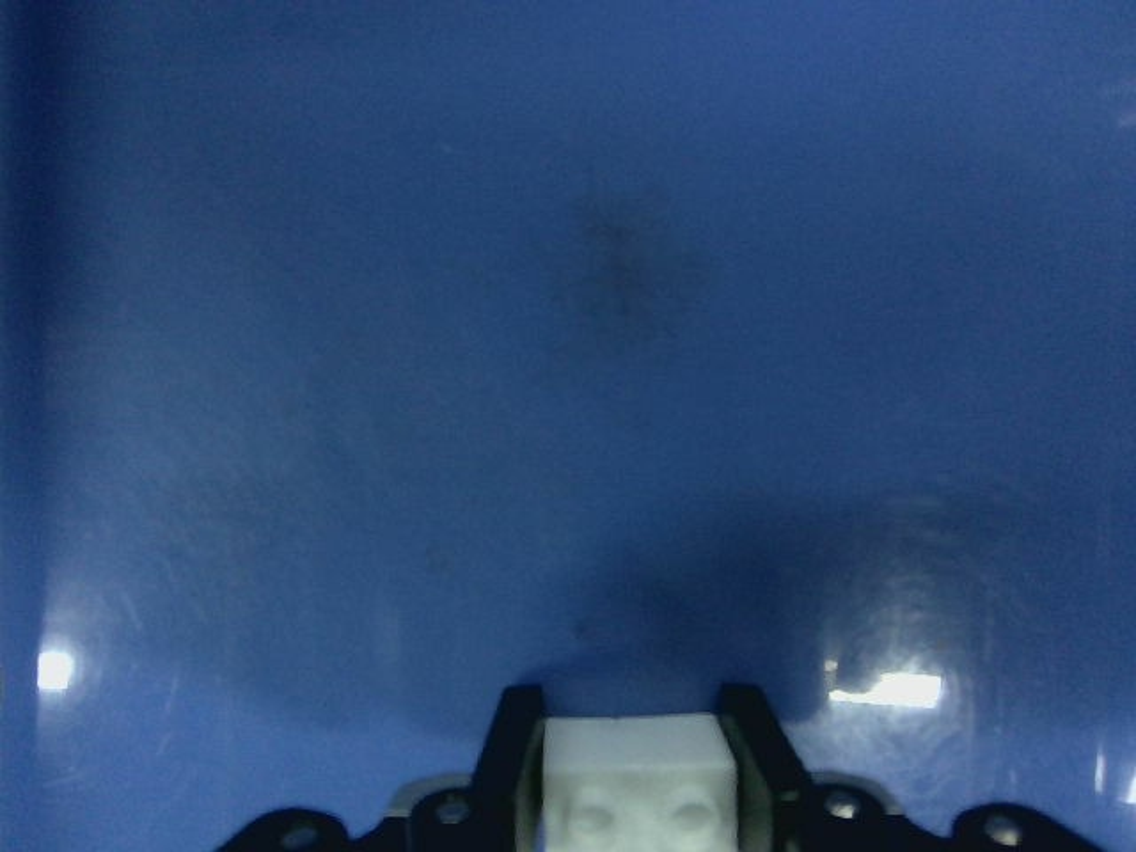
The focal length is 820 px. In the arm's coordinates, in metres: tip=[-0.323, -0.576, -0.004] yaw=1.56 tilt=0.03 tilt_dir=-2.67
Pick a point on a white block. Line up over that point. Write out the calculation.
White block: pixel (636, 787)
Where the gripper would land: (636, 723)
Error right in the image: about -0.001 m
Error up in the image: about -0.001 m
Image right, in the arm's axes = (cos(yaw), sin(yaw)) = (cos(1.56), sin(1.56)) = (0.011, 1.000)
Image up, in the arm's axes = (-sin(yaw), cos(yaw)) = (-1.000, 0.011)
Move = error right * image right + error up * image up = -0.001 * (0.011, 1.000) + (-0.001) * (-1.000, 0.011) = (0.001, -0.001) m
New position = tip + move = (-0.323, -0.576) + (0.001, -0.001) = (-0.322, -0.577) m
Distance to move = sqrt(0.001^2 + (-0.001)^2) = 0.001 m
Lined up before moving (within 0.02 m)? 0.001 < 0.02, so yes
